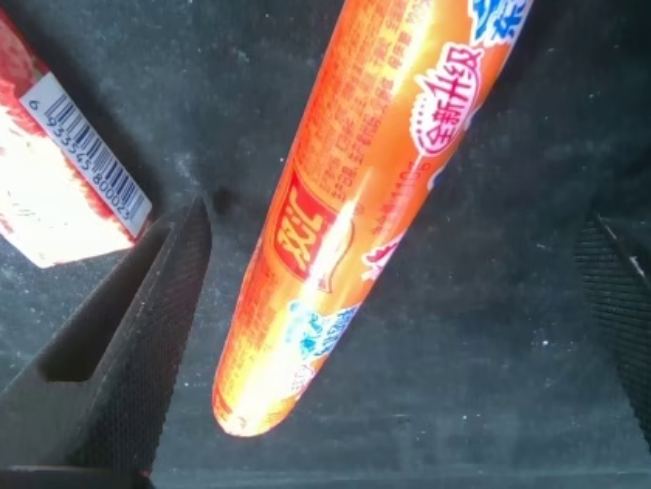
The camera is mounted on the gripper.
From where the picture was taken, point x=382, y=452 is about 0.230 m away.
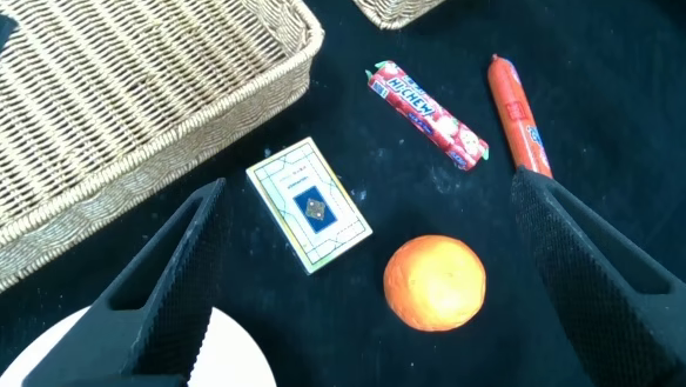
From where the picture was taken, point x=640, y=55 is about 0.463 m away.
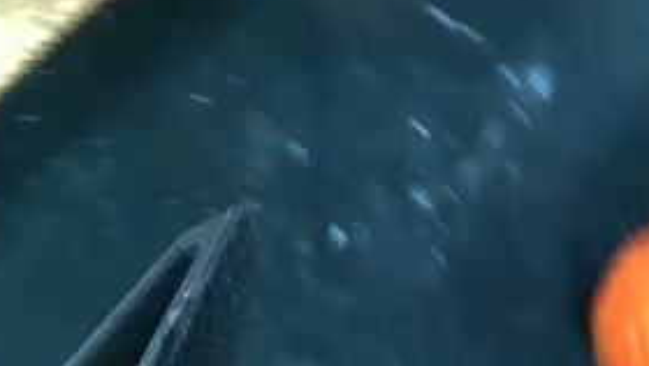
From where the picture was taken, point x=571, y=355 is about 0.225 m away.
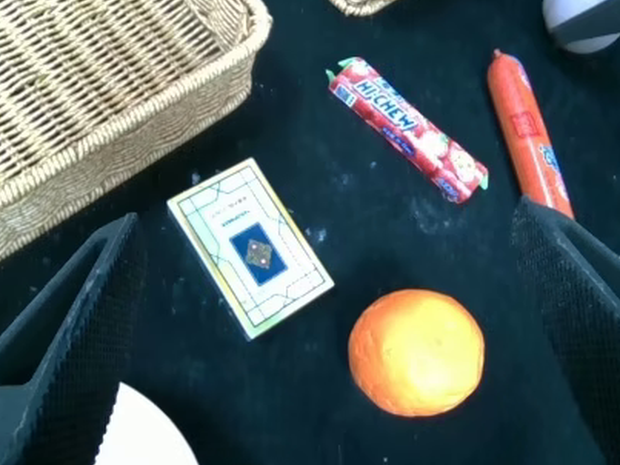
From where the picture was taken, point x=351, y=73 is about 0.345 m away.
